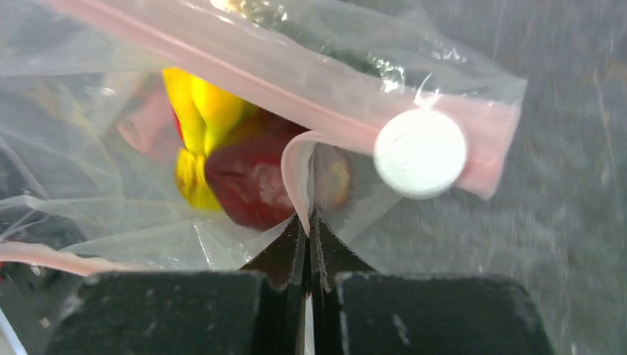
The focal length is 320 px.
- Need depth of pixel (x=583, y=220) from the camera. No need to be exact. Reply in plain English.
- The range from the camera to pixel (x=583, y=220) is 224 millimetres.
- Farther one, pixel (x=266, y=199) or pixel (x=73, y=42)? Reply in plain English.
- Between pixel (x=73, y=42) and pixel (x=266, y=199), the one that lies farther from the camera is pixel (x=73, y=42).
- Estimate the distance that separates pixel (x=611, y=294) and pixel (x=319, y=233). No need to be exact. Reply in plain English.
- A straight line from pixel (x=611, y=294) to pixel (x=319, y=233) would be 230 millimetres long.
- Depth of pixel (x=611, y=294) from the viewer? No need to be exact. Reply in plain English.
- The scene depth at pixel (x=611, y=294) is 212 millimetres.
